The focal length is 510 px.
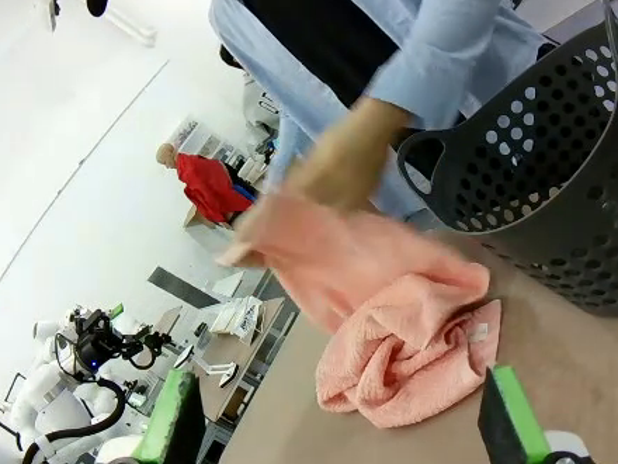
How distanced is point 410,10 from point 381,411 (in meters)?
0.547

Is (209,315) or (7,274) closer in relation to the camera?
(209,315)

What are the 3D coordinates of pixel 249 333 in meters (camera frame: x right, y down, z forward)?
(-0.261, 0.442, 2.173)

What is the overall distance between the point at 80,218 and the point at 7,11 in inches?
78.85

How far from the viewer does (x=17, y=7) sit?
3.690 metres

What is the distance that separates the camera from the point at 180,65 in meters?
4.368

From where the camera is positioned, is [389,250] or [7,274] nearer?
[389,250]

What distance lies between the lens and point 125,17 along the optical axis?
4133mm

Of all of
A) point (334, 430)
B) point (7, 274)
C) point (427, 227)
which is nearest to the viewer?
point (334, 430)

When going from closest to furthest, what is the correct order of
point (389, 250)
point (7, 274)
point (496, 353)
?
1. point (496, 353)
2. point (389, 250)
3. point (7, 274)

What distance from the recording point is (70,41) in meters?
3.926

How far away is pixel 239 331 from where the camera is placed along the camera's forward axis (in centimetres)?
232.0

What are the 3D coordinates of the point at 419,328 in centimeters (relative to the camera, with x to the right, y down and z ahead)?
(14.4, 12.6, 64.8)

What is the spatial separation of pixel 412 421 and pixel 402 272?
0.200 meters

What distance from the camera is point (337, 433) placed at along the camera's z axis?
785mm

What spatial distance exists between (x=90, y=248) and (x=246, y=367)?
2.506m

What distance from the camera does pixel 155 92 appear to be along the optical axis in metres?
4.255

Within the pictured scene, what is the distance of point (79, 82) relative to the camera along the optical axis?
3.957 m

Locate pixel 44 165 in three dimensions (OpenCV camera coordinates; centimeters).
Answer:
(-219.5, -54.8, 380.2)

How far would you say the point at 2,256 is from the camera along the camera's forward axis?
360.2cm

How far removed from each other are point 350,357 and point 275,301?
4.902ft

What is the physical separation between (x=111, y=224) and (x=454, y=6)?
3931 millimetres

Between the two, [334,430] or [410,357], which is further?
[334,430]
